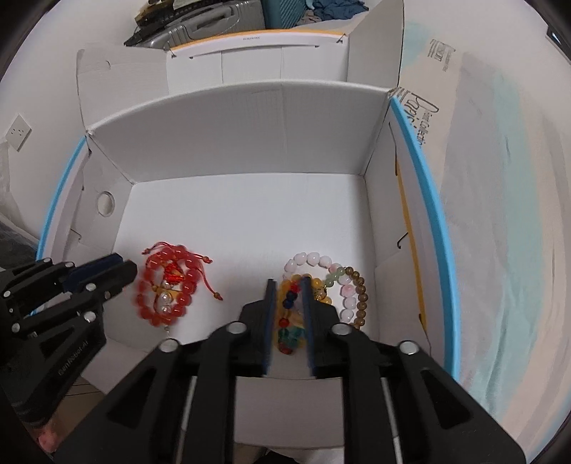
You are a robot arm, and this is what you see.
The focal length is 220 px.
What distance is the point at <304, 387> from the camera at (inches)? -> I'd estimate 6.6 in.
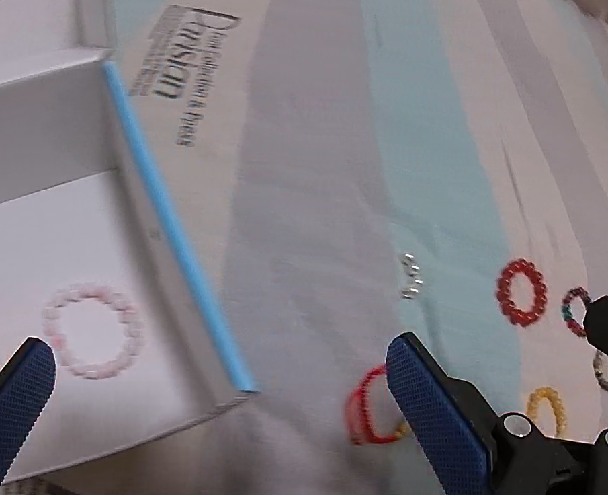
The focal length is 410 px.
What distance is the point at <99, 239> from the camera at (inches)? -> I'd estimate 11.4 in.
